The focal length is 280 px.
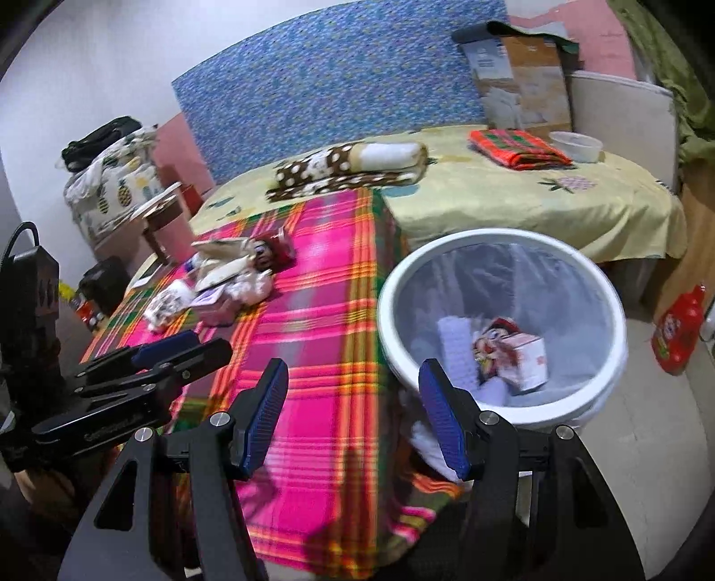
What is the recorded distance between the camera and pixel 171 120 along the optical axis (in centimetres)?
118.5

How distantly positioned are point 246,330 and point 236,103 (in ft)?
4.983

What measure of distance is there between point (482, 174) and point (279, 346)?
0.691 metres

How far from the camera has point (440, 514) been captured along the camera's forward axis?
0.522ft

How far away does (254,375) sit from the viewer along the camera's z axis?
0.766ft

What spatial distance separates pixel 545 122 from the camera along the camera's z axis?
75.6 cm

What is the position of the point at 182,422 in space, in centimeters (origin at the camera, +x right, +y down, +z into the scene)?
(-15.8, 11.8, 20.7)

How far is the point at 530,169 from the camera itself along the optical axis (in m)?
0.607

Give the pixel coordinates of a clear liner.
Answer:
(514, 279)

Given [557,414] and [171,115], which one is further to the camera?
[171,115]

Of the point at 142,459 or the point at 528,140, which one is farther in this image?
the point at 528,140

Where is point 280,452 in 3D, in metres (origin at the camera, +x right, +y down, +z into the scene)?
(-0.049, 0.112, 0.171)

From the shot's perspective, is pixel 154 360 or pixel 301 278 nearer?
pixel 154 360

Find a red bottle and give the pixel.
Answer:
(677,331)

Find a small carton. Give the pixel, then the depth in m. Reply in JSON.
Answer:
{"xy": [514, 358], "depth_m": 0.250}

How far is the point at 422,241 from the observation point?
0.572 meters

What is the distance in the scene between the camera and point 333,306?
277 mm

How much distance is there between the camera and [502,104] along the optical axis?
0.846 m

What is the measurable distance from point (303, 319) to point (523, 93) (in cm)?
117.8

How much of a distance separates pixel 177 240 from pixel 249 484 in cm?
50.2
